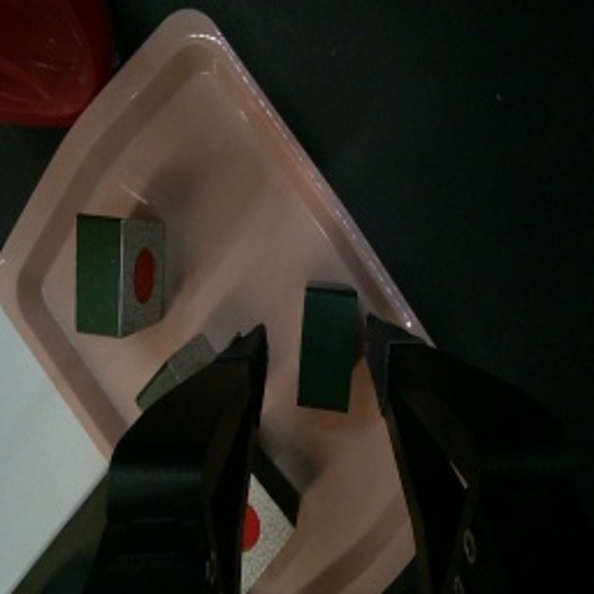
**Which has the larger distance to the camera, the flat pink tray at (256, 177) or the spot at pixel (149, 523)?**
flat pink tray at (256, 177)

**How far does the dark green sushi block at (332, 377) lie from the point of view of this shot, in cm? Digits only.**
15.4

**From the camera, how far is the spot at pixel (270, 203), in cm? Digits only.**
17.4

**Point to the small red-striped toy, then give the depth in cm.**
no small red-striped toy in this image

